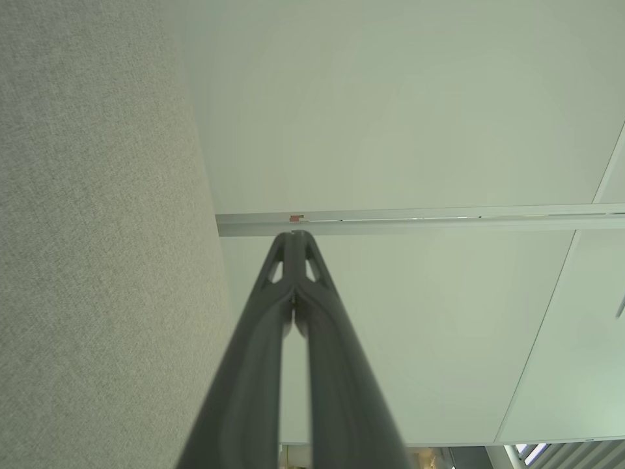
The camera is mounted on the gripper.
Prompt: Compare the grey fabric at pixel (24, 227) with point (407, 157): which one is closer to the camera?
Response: the grey fabric at pixel (24, 227)

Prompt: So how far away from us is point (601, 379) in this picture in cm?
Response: 112.8 cm

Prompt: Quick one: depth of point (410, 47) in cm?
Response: 64.6 cm

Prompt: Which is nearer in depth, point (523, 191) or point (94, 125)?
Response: point (94, 125)

